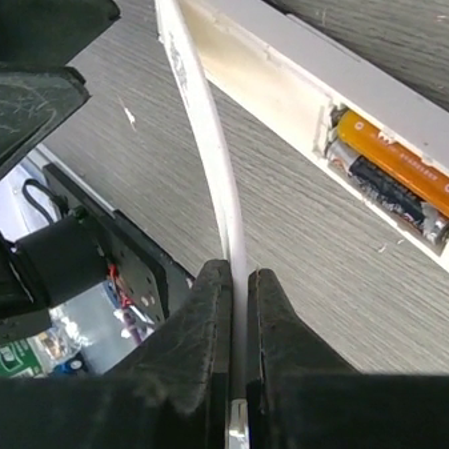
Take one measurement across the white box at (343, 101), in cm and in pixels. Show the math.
Real size ≈ 3.3 cm
Edge pixels: (307, 158), (368, 62)
Size in the image = √((368 - 307)² + (158 - 62)²) = 114 px
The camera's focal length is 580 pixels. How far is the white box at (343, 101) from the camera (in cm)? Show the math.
Distance = focal length · real size / size in the image = 580 · 3.3 / 114 = 16.8 cm
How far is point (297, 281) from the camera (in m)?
0.269
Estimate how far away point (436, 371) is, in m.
0.215
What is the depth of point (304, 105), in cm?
17.0
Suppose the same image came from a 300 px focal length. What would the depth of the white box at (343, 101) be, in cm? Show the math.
Distance = focal length · real size / size in the image = 300 · 3.3 / 114 = 8.7 cm
